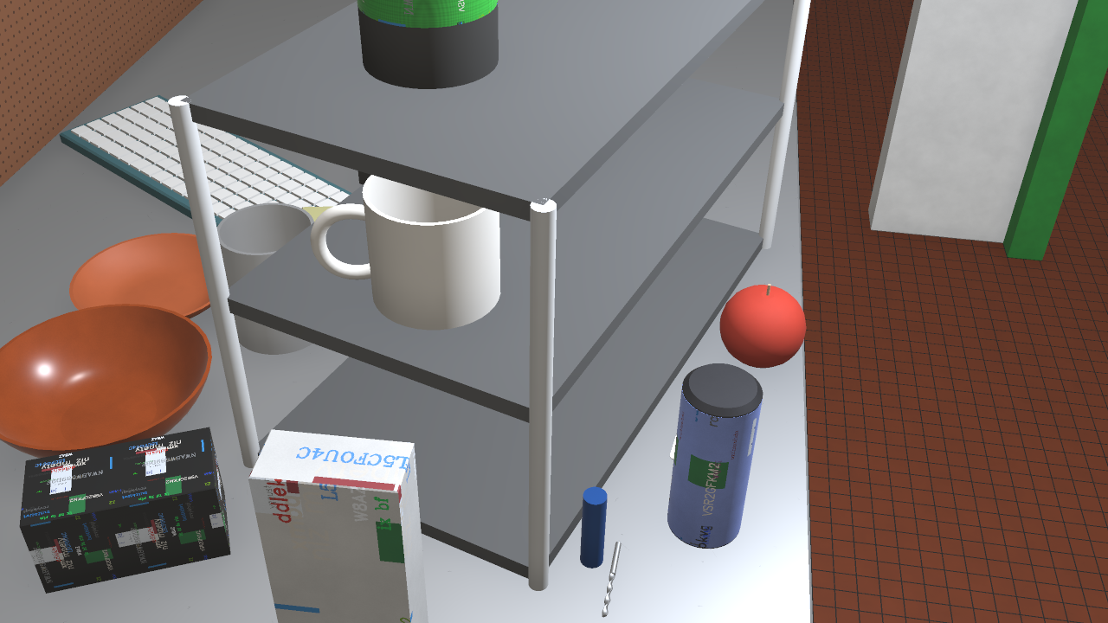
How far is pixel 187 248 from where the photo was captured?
105.9 centimetres

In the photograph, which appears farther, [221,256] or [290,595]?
[221,256]

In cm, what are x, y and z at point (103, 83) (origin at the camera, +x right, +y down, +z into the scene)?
(-54.5, -27.6, 135.4)

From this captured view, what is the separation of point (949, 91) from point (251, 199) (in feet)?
5.323

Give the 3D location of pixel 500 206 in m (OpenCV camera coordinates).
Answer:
(-0.029, -0.057, 0.602)

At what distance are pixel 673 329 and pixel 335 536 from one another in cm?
43.1

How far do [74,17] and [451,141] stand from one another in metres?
0.836

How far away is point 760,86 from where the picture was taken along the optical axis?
1.401 metres

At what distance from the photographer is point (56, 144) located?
4.105ft

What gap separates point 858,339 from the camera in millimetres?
2178

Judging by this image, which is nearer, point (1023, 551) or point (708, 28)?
point (708, 28)

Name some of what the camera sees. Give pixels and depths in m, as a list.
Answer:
- keyboard [228,159]: 1.200 m
- bowl [99,378]: 0.924 m

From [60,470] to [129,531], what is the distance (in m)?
0.065

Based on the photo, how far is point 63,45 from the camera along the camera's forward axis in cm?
126.2

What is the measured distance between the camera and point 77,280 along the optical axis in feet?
3.285

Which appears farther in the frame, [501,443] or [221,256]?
[501,443]

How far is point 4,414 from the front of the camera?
857mm

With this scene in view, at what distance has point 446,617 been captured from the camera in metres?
0.747
